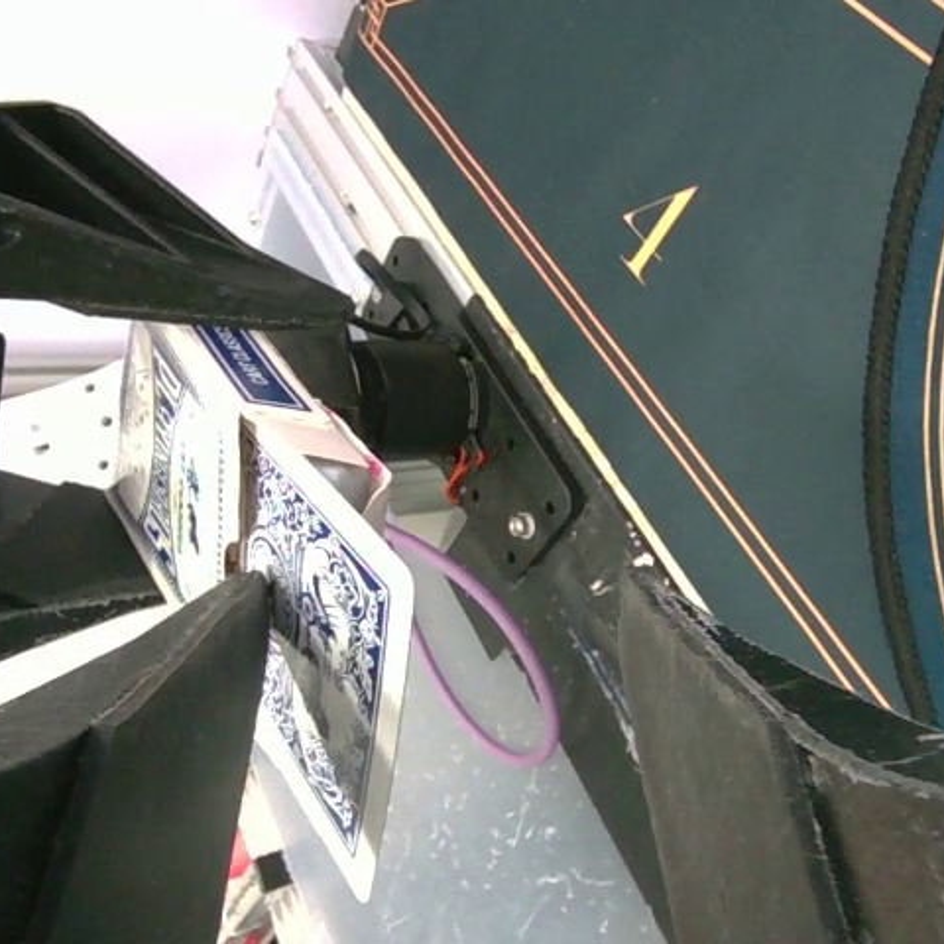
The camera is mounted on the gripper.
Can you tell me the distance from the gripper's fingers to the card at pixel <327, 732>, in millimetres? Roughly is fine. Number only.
26
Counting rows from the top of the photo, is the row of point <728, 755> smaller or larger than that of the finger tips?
larger
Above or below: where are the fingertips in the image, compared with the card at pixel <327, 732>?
above
